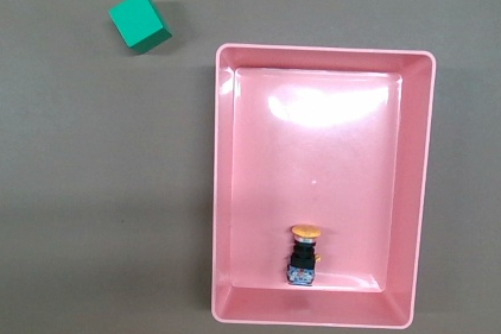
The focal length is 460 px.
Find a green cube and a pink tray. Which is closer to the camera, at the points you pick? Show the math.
Green cube: pixel (143, 27), depth ≈ 54.3 cm
Pink tray: pixel (322, 128), depth ≈ 60.9 cm
Comparison: 54.3 < 60.9
Closer to the camera: green cube
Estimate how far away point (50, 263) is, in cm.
64.7
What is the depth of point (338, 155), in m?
0.614
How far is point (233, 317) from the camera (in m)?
0.555
